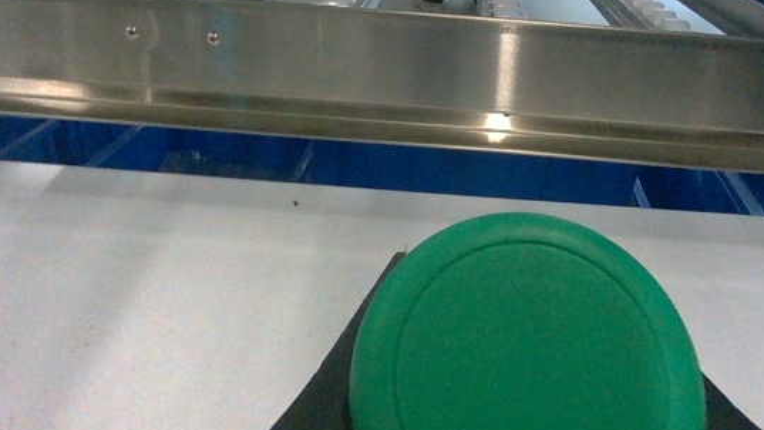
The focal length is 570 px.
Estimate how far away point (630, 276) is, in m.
0.068
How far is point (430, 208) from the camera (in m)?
0.467
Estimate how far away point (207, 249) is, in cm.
42.0
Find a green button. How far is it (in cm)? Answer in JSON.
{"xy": [528, 332], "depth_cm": 6.5}
